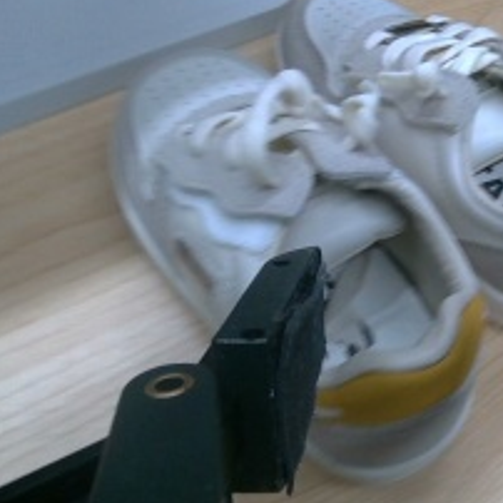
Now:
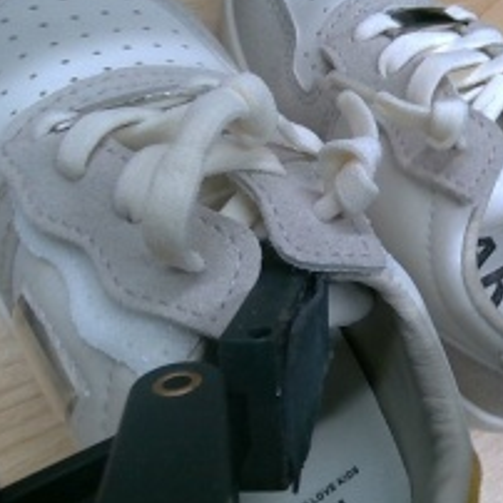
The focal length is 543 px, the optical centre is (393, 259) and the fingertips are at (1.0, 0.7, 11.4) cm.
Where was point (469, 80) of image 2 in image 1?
[445, 57]
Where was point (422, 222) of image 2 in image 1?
[430, 156]
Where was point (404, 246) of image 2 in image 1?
[418, 173]
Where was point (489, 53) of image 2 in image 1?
[459, 37]
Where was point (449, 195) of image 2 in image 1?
[442, 128]
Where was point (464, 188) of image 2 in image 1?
[450, 120]
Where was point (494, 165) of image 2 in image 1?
[470, 101]
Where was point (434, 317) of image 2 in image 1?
[446, 216]
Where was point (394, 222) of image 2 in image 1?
[412, 161]
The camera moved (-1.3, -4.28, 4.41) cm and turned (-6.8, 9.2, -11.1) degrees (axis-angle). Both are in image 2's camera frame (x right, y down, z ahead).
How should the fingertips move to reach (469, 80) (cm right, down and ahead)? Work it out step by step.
Same point in image 1: (445, 57)
Lens distortion: small
With the camera's turn undone = (445, 57) rotated by (6.8, -9.2, 11.1) degrees = (405, -12)
Parallax in y = -12 - 80 = -92 px
Pixels from centre = -12 - 259 = -271 px
Depth = (focal length × move down - pixels from centre × move ahead) / parallax = (543 × (-4.28) - (-271) × 4.41) / (-92) = (-2324.04 - (-1195.11)) / (-92) = -1128.93 / (-92) = 12.3 cm
Right of the camera = (x - centre x) × depth / focal length = (469 - 393) × 12.3 / 543 = 1.7 cm
Down from the camera = (y - centre y) × depth / focal length = (80 - 259) × 12.3 / 543 = -4.1 cm
Offset = (right, down, depth) - fingertips = (1.7, -4.1, 12.3) - (1.0, 0.7, 11.4) = (0.7, -4.8, 0.9) cm
Between the fingers? no
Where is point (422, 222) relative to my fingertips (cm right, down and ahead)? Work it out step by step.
Same point in image 1: (430, 156)
Lens distortion: small
With the camera's turn undone = (430, 156) rotated by (6.8, -9.2, 11.1) degrees = (369, 89)
Parallax in y = 89 - 222 = -133 px
Pixels from centre = 89 - 259 = -170 px
Depth = (focal length × move down - pixels from centre × move ahead) / parallax = (543 × (-4.28) - (-170) × 4.41) / (-133) = (-2324.04 - (-749.7)) / (-133) = -1574.34 / (-133) = 11.8 cm
Right of the camera = (x - centre x) × depth / focal length = (422 - 393) × 11.8 / 543 = 0.6 cm
Down from the camera = (y - centre y) × depth / focal length = (222 - 259) × 11.8 / 543 = -0.8 cm
Offset = (right, down, depth) - fingertips = (0.6, -0.8, 11.8) - (1.0, 0.7, 11.4) = (-0.4, -1.5, 0.4) cm
Between the fingers? maybe
